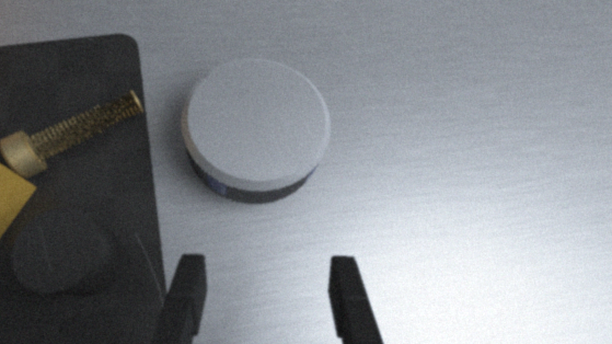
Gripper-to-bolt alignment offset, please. Left: 11.6 cm, up: 1.8 cm.
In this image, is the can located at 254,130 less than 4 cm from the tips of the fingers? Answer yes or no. No.
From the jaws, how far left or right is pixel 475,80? Right: 15.6 cm.
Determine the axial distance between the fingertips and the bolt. ~8.8 cm.
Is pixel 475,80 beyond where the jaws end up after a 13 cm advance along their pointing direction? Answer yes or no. Yes.
